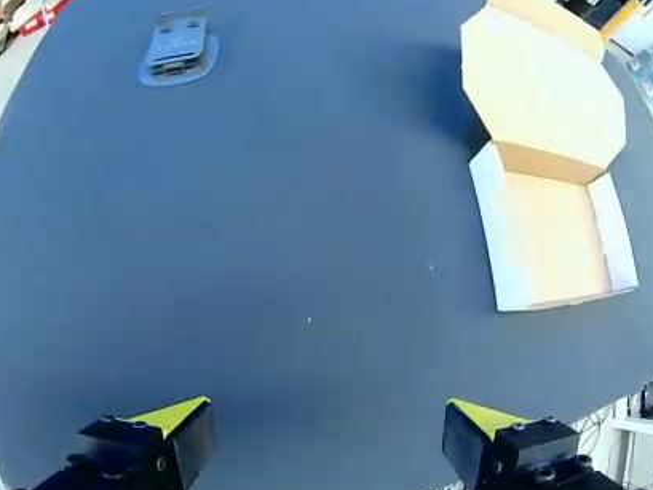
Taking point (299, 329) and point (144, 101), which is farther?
point (144, 101)

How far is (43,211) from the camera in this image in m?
0.22

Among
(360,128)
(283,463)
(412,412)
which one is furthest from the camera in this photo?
(360,128)

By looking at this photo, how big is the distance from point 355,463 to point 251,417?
0.279 ft

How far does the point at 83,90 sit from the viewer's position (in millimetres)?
262

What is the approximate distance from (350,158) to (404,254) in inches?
3.59

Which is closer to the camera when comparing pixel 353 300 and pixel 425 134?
pixel 353 300

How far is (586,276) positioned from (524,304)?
142 mm

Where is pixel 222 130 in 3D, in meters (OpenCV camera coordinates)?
(-0.088, -0.100, 0.268)

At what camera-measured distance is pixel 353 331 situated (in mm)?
237

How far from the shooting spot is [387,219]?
26.5 cm

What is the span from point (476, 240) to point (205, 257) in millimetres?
223

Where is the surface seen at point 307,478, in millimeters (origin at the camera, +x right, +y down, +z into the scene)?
(-15, 168, 202)

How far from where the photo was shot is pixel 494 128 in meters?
0.25

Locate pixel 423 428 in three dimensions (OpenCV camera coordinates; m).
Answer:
(0.076, 0.140, 0.224)

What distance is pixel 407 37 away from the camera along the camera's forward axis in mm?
339

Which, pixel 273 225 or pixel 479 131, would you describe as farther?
pixel 479 131

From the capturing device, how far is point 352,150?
0.28 metres

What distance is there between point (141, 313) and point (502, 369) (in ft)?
0.96

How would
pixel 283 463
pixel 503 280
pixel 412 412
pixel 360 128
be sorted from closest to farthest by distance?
pixel 283 463 → pixel 412 412 → pixel 503 280 → pixel 360 128

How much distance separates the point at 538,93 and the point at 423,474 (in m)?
0.35

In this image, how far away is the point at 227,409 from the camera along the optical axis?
0.21m

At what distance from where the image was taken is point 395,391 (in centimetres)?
22.9
